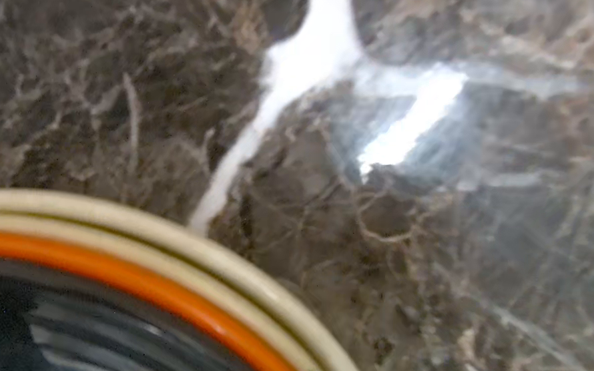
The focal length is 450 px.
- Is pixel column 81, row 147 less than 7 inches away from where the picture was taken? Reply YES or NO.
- YES
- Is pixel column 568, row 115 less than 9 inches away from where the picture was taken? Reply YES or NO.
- YES
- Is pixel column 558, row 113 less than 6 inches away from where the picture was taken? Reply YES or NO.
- YES
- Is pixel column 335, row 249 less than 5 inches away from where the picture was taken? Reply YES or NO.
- YES
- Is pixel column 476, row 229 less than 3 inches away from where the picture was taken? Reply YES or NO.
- NO
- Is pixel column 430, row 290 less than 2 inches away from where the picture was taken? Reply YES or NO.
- NO
